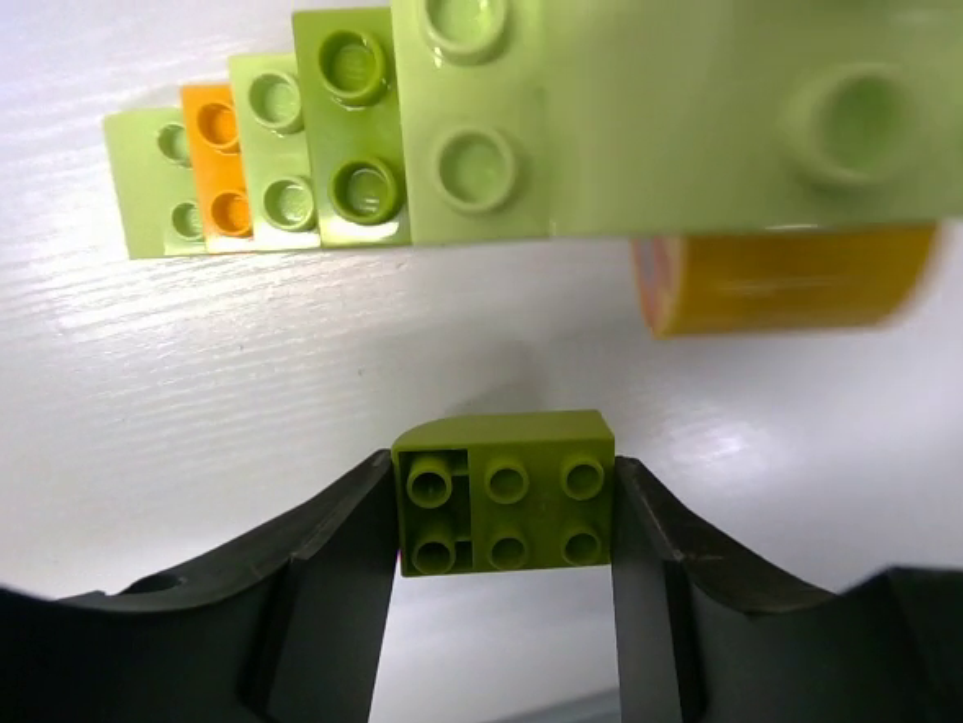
Q: A vertical line starts at the photo's centre and slides sideways. To cross the paler green brick located at column 267, row 94 before reaching a side edge, which way should it slide, right or left?
A. right
B. left
A: B
Q: If this photo were flipped top-to-bottom, would the lime green block located at column 502, row 491 be to the left or right of the paler green brick located at column 267, row 94?
A. left
B. right
A: B
Q: Scanning the photo from top to bottom, do you reach the paler green brick located at column 267, row 94 after the lime green block located at column 502, row 491?
A. no
B. yes
A: A
